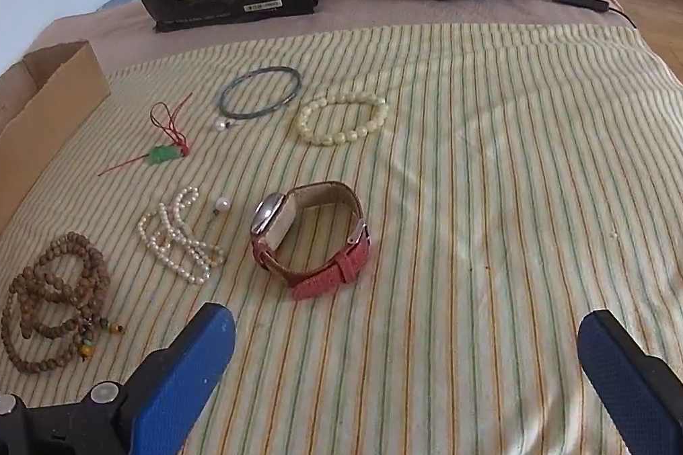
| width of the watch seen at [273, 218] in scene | 6 centimeters |
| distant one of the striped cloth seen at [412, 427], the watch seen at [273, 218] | the watch |
